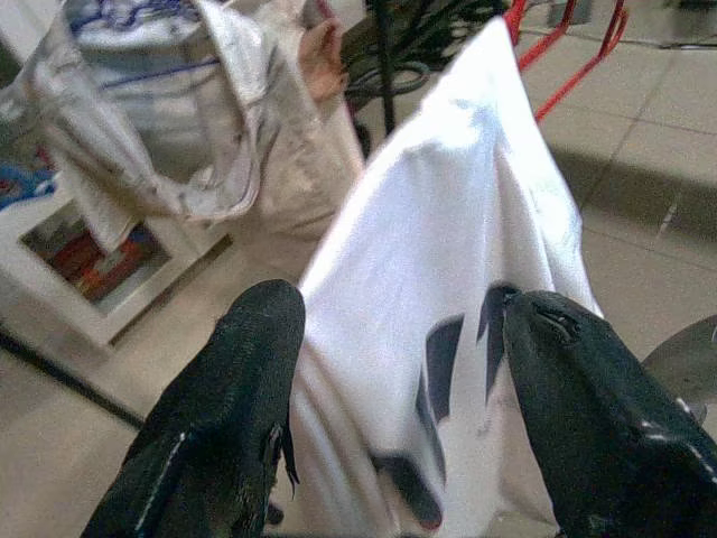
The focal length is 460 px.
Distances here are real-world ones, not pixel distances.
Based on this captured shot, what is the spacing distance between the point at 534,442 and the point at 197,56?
26.47 inches

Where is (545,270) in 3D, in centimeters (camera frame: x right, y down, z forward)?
(8.3, -0.2, 20.6)

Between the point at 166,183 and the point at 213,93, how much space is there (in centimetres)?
18.4

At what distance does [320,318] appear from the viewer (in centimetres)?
12.7

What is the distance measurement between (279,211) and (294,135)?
143 mm

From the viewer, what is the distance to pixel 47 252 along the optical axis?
1077mm

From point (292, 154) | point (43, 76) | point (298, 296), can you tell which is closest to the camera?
point (298, 296)

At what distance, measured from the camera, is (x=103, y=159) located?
0.615 meters

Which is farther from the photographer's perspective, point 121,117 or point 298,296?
point 121,117

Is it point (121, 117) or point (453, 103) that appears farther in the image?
point (121, 117)

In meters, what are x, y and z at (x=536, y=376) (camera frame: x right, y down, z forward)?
(0.032, 0.019, 0.085)

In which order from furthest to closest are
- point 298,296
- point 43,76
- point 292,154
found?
point 292,154
point 43,76
point 298,296

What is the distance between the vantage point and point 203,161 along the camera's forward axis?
76.3 cm

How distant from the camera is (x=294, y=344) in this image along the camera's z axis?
8.9 cm

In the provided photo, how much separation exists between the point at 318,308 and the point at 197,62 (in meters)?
0.616

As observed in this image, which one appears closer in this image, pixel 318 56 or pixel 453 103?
pixel 453 103

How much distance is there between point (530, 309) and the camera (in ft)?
0.291

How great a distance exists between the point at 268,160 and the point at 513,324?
0.724 metres

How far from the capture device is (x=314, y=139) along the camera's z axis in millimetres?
728

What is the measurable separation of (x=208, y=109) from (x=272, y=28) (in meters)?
0.152

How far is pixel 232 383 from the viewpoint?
0.209 ft

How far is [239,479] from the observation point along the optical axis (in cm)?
6.5

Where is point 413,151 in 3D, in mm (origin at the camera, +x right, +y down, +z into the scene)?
(17, -41, 150)
